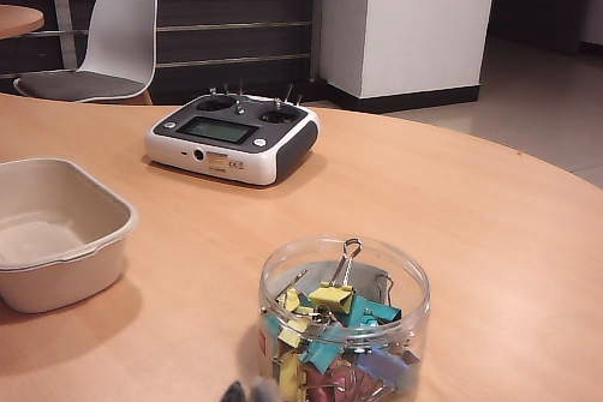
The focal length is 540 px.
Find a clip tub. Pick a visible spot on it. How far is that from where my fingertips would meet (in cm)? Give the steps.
Where the fingertips would meet: pixel (243, 394), depth ≈ 9.6 cm
Clip tub: pixel (345, 333), depth ≈ 27.7 cm
Ahead = object depth - fingertip depth = 27.7 - 9.6 = 18.1 cm
Right of the fingertips ≈ 3.5 cm
Down from the fingertips ≈ 3.9 cm
Straight-line distance = sqrt(ahead^2 + right^2 + down^2) = sqrt(18.1^2 + 3.5^2 + 3.9^2) = 18.8 cm
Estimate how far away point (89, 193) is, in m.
0.472
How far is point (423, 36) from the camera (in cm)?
340.3
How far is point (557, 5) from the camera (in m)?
5.059
